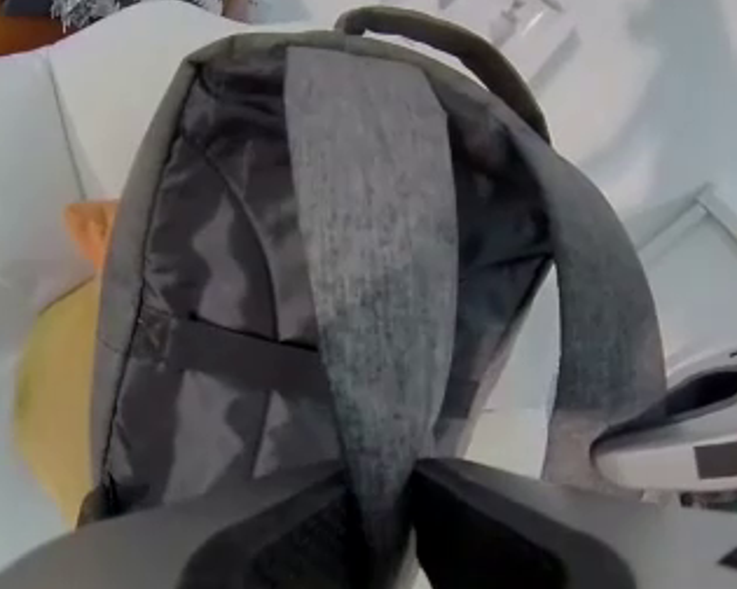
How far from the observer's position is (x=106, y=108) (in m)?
0.33

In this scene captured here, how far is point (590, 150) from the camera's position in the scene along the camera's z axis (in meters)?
0.81

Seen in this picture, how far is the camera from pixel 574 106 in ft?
2.43

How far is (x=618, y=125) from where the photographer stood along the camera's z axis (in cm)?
74.4

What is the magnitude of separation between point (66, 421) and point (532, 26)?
30.68 inches

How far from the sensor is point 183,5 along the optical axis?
354 mm

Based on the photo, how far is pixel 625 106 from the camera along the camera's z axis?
70.9cm

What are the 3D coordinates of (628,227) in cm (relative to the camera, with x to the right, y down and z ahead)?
(79.5, -20.2, 92.7)

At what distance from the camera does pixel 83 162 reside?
0.34 m

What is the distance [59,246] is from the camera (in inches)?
12.74

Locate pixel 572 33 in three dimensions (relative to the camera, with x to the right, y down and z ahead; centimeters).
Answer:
(46.9, -60.3, 63.1)

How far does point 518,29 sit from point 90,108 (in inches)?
23.80

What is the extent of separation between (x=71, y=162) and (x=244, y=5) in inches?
25.89

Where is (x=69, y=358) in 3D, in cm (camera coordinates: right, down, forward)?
(-30.0, 6.6, 29.0)

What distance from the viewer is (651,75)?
64.1 centimetres

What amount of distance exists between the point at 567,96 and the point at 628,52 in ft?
0.63
